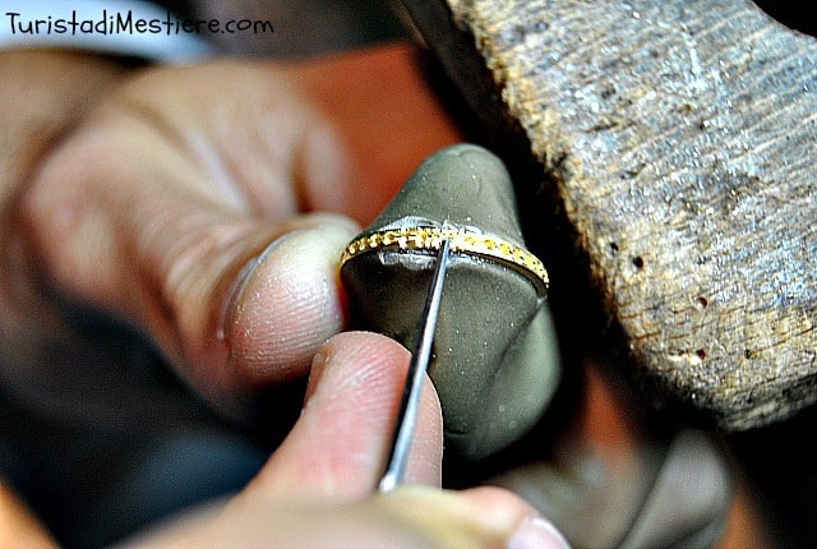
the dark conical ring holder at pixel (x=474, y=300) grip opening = 2 centimeters
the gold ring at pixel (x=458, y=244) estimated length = 2 centimeters
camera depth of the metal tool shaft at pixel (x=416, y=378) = 12 centimeters
